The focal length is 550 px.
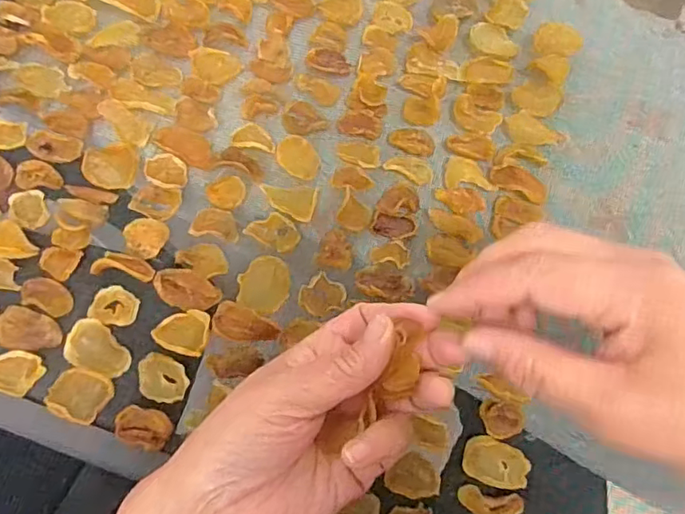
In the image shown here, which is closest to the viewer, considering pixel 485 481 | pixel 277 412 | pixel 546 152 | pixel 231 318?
pixel 277 412

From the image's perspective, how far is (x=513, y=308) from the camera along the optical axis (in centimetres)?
21.0

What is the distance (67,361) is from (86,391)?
0.022 metres

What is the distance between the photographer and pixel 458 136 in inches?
14.42

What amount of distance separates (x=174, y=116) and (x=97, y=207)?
7.8cm

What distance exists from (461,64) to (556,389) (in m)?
0.254

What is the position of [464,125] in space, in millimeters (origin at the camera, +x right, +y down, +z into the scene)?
(82, -89, 373)

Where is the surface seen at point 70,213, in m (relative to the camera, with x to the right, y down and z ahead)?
(-0.168, -0.027, 0.342)

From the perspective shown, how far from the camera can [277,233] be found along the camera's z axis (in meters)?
0.347

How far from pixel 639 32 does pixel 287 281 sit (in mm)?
319

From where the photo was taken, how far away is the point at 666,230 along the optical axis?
359mm

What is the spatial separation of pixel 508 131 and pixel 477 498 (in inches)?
9.05

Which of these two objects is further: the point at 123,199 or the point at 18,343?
the point at 123,199

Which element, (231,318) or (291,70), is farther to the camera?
(291,70)

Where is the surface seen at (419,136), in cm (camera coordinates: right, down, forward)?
(5.1, -8.0, 36.7)

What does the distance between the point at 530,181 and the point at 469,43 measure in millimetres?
108

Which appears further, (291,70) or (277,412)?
(291,70)

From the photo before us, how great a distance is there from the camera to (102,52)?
1.229ft

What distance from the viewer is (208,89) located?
37.3cm

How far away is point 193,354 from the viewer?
319mm

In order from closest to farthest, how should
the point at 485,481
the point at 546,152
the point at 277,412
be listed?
the point at 277,412
the point at 485,481
the point at 546,152

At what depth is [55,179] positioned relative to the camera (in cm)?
35.1

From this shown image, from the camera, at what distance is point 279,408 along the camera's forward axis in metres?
0.229
